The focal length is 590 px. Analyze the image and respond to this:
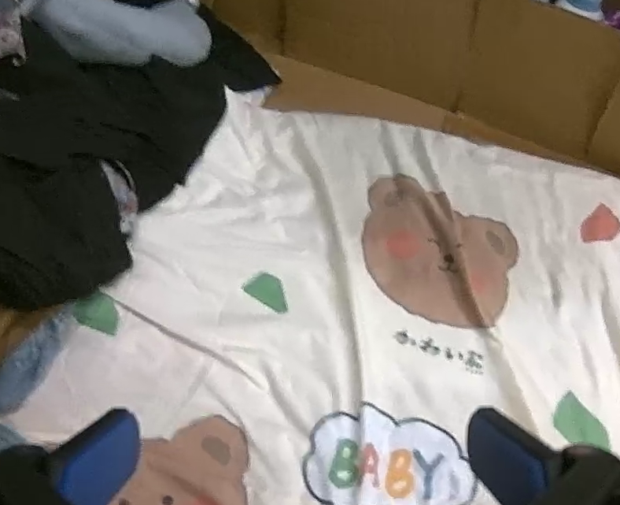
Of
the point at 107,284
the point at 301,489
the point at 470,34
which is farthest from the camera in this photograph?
the point at 470,34

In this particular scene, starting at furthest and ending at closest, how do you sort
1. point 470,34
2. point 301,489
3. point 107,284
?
point 470,34, point 107,284, point 301,489

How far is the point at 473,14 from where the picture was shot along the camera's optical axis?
73.8 cm

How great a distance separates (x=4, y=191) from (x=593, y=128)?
758mm

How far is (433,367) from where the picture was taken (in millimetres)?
610

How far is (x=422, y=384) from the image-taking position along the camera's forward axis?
59.9 centimetres

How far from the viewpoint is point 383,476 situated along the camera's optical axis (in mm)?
537

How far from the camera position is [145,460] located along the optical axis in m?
0.541

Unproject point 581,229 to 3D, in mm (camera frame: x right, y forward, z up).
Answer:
(359, 723, 33)

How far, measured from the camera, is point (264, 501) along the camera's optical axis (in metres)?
0.524

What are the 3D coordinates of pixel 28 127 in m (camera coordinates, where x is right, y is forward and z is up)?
(-0.297, 0.565, 0.135)

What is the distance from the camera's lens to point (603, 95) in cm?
72.3

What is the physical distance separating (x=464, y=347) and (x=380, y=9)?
1.613ft

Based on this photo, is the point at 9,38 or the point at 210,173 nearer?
the point at 9,38

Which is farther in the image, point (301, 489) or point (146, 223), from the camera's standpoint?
point (146, 223)

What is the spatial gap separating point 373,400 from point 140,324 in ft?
0.856

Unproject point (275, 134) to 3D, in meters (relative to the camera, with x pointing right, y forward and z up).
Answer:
(-0.046, 0.789, 0.160)

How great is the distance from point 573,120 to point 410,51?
0.260m

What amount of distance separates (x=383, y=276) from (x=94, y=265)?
321 millimetres

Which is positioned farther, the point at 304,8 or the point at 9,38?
the point at 304,8

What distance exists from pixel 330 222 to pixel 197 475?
0.334 m

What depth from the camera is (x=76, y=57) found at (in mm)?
689

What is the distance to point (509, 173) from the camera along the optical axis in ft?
2.547
